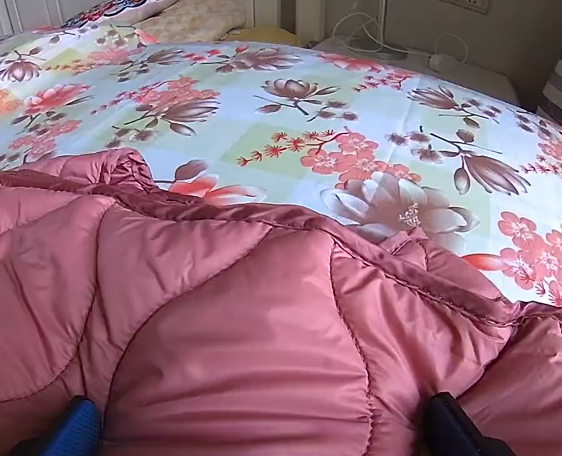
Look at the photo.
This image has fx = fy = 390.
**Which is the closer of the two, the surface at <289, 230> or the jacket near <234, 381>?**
The jacket near <234, 381>

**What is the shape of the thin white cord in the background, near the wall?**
Curved and looping

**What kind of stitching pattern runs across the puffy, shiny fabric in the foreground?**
Curved, wavy seams of stitching divide it into padded sections.

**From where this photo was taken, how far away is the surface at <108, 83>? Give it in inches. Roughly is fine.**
Around 15 inches

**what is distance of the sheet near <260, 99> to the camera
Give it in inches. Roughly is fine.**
Around 12 inches

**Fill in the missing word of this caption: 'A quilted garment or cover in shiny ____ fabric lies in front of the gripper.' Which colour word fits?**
Pink

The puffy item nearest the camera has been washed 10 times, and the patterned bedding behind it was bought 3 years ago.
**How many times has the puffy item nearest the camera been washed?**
It has been washed 10 times.

